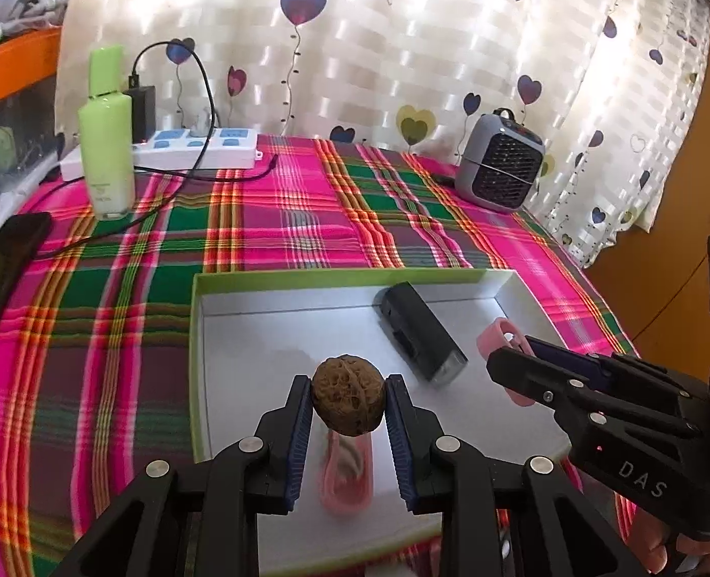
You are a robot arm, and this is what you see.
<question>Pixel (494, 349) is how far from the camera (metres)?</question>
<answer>approx. 0.145 metres</answer>
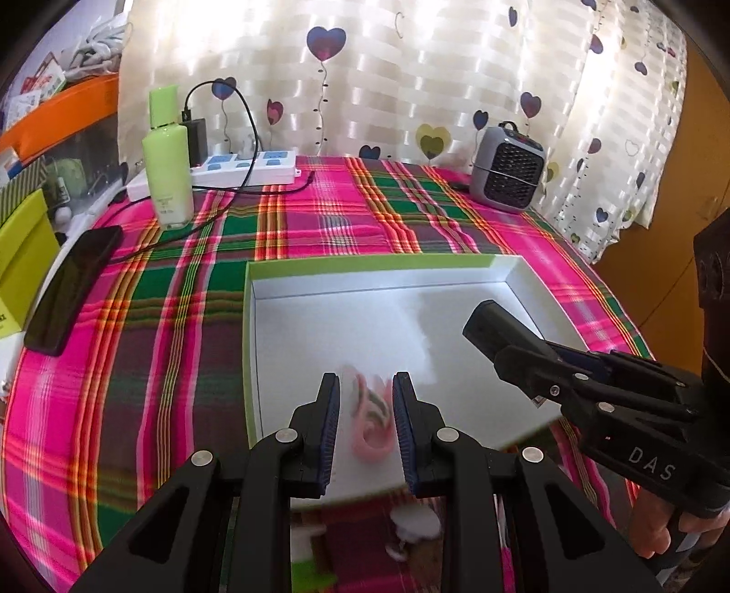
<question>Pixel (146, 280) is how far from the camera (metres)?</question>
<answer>approx. 0.190 metres</answer>
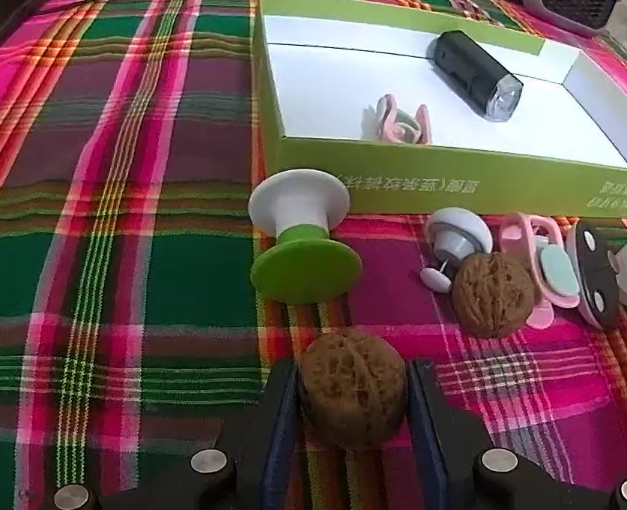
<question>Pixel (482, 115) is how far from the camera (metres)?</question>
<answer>approx. 0.247 metres</answer>
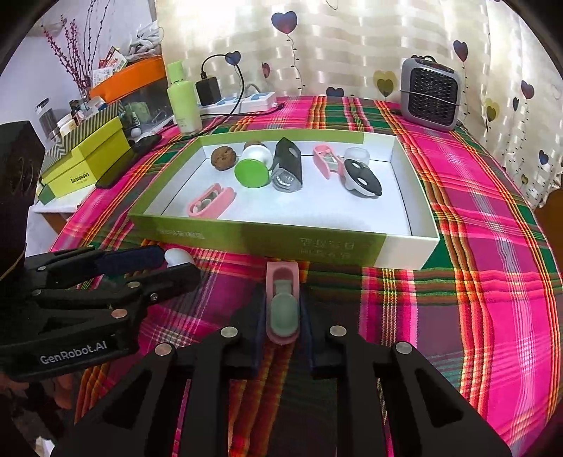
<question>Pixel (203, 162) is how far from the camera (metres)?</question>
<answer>approx. 0.265 metres</answer>
